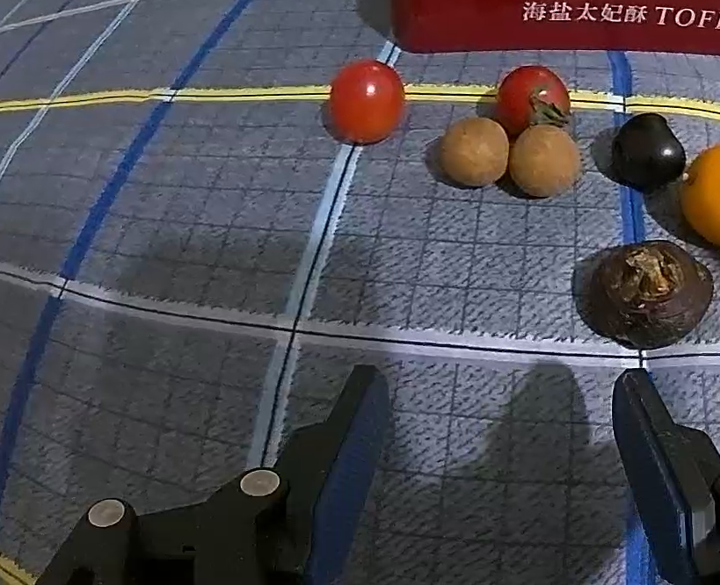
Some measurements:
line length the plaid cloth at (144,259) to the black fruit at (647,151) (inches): 7.2
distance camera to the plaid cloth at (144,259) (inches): 7.6
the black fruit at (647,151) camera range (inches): 6.1
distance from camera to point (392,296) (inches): 6.6
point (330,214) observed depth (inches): 7.4
